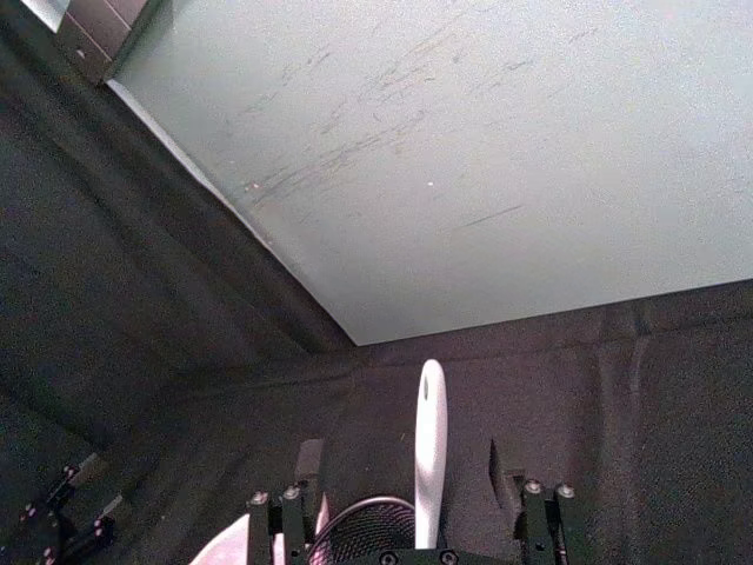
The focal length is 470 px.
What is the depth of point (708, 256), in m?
0.644
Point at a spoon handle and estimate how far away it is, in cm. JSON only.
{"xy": [430, 434], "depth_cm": 16.9}
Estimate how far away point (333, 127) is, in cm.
73.1
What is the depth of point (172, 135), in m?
0.883
